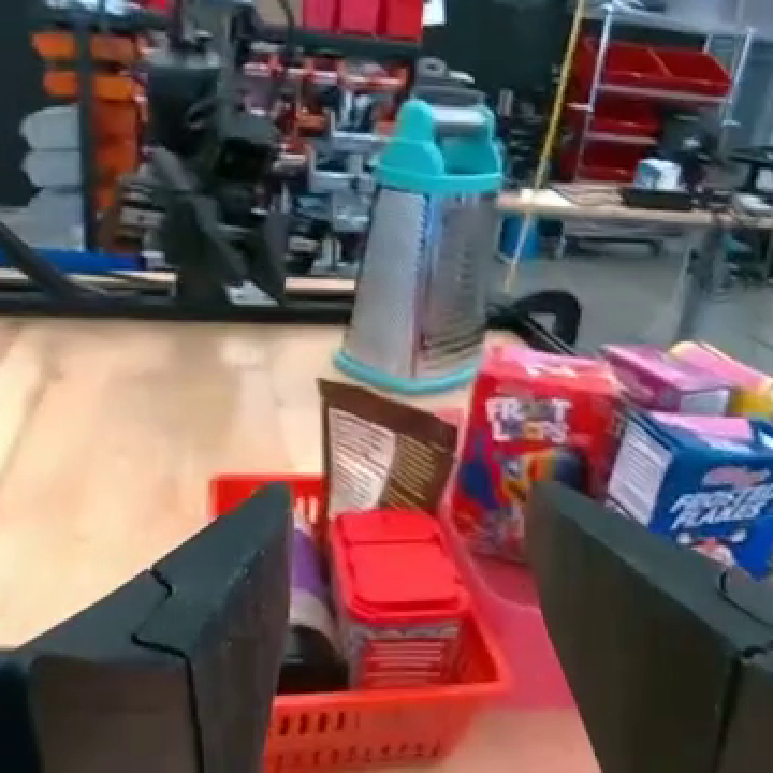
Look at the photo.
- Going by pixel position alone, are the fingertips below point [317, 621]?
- No.
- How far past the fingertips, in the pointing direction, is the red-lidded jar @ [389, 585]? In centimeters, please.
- 12.5 cm.
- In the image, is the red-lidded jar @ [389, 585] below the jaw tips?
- Yes.
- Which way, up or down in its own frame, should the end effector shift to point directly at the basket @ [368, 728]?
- Down.
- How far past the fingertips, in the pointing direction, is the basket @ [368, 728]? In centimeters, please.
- 10.4 cm.
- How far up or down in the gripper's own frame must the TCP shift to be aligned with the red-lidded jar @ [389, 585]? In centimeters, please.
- 10.6 cm down.
